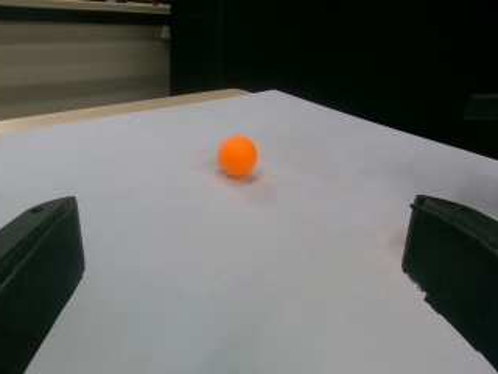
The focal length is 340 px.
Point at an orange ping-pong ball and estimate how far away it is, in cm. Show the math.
Location: (237, 151)
Edge pixels: (237, 136), (237, 176)
Span in pixels = 176 - 136 = 40 px
Real span ≈ 4.0 cm
Depth = focal length · real span / span in pixels = 340 · 4.0 / 40 = 34.0 cm
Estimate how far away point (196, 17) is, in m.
1.368
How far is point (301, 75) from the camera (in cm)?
110.2
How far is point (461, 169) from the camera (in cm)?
43.1
